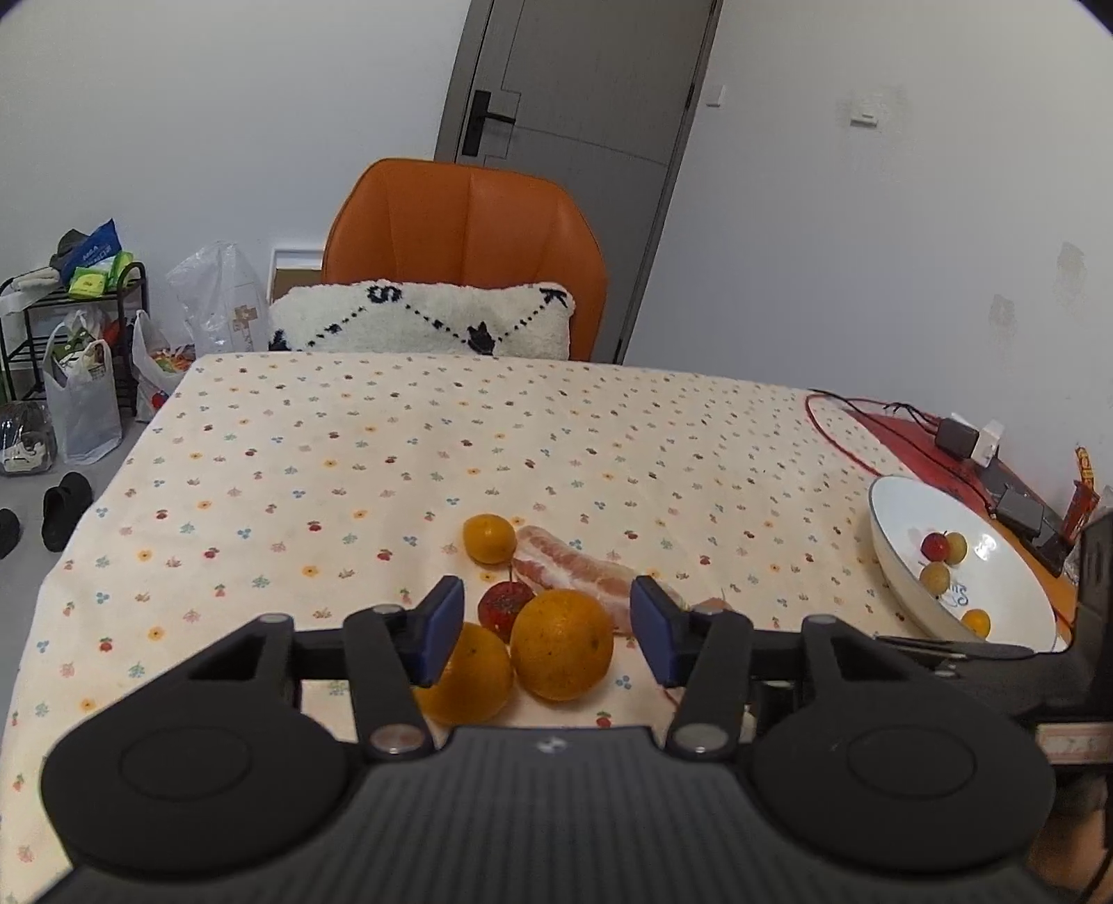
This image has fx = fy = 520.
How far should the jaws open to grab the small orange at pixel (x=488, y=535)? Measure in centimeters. 2.5 cm
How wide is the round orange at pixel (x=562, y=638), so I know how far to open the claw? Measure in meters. 0.039 m
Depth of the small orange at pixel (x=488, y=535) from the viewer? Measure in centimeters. 24.3 cm
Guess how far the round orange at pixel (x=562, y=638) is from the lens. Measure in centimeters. 18.0 cm
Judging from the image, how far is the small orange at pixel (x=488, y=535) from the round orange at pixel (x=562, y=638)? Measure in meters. 0.077 m
